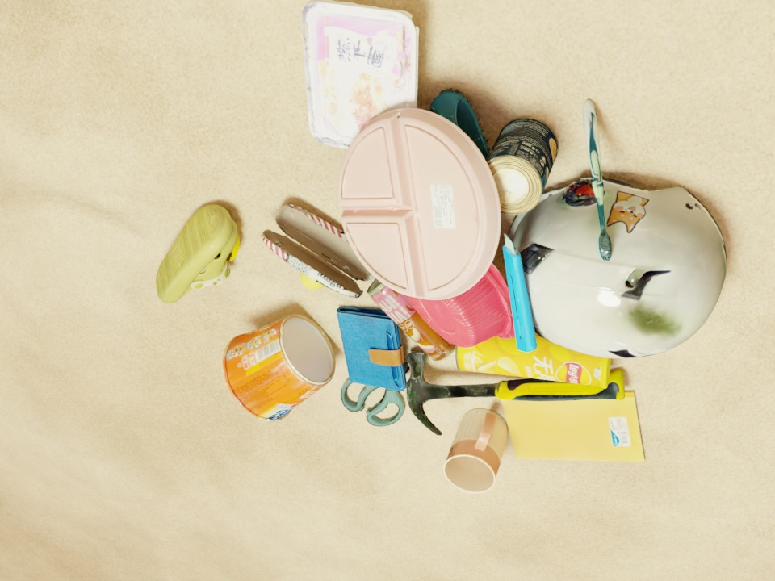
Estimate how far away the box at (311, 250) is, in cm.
103.9
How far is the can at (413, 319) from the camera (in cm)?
106.8
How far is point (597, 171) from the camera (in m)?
0.82
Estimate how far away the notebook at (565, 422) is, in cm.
114.7
